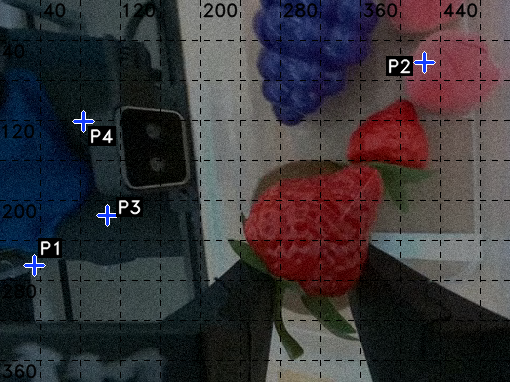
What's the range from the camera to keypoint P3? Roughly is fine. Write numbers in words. sixty-three centimetres
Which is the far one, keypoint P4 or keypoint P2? keypoint P4
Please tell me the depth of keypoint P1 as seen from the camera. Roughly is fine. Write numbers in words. eighty-six centimetres
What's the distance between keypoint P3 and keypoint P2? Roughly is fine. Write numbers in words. sixty-one centimetres
